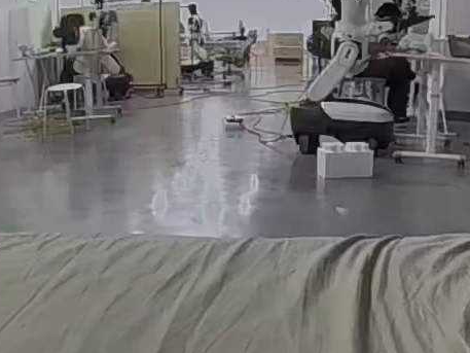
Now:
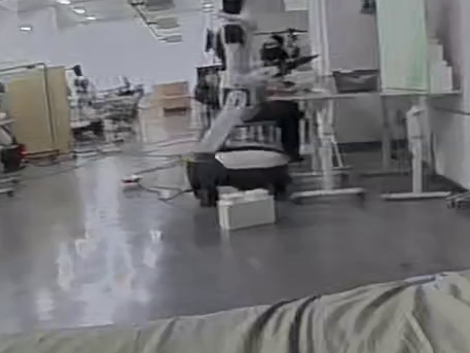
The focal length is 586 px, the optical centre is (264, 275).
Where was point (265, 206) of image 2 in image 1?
[365, 160]
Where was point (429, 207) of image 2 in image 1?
out of view
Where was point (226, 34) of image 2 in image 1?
out of view
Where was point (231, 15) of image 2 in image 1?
out of view
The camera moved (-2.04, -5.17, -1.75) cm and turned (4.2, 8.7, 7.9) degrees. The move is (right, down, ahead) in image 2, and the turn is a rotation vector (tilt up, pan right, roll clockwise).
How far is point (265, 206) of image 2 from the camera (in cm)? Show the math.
Same point in image 1: (365, 160)
Lens distortion: small
Corrected for the turn = (365, 160) rotated by (-4.2, -8.7, -7.9) degrees = (261, 199)
Disparity in y = 199 − 206 = -7 px, too small to triangulate
Estimated depth ≈ 347.7 cm
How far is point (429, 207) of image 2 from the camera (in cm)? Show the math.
Same point in image 1: out of view, so can't triangulate
Estimated depth ≈ 366.6 cm
